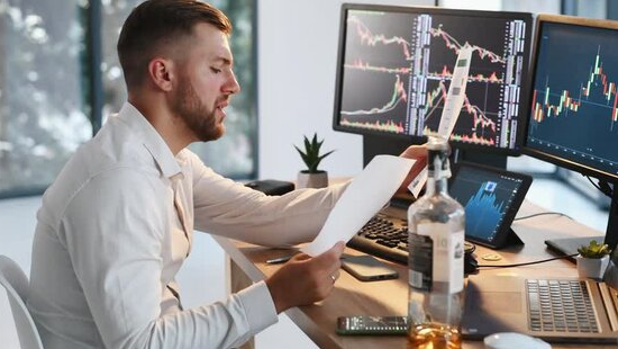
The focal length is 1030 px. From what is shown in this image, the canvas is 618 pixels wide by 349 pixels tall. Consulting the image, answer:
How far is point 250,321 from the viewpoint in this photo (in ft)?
5.64

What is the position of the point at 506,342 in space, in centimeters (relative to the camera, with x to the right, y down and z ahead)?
(29, 25, 154)

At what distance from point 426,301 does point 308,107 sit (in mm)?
4627

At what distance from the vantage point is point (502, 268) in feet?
6.78

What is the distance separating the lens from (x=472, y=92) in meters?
2.54

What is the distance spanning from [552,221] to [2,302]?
2.50 m

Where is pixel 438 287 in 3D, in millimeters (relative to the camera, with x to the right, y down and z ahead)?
(200, 174, 1585)

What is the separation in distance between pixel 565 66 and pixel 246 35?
4234mm

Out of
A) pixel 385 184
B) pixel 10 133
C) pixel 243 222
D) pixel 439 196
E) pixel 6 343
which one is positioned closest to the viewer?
pixel 439 196

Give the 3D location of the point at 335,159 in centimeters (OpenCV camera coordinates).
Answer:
(16, -9, 626)

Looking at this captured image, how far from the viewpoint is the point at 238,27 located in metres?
6.33

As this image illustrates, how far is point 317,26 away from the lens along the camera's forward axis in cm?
611

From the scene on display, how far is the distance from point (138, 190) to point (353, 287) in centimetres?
48

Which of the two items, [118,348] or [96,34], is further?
[96,34]

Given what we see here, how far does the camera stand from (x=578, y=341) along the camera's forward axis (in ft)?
5.27

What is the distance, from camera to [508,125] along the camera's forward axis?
2484 millimetres

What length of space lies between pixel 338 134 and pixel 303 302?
14.8ft

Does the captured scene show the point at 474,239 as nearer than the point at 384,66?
Yes

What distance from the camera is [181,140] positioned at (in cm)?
194

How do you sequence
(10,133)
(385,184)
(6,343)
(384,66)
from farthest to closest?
(10,133) → (6,343) → (384,66) → (385,184)

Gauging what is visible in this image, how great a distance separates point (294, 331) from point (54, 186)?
7.23ft

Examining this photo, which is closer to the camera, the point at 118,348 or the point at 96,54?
the point at 118,348

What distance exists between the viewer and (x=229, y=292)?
293 centimetres
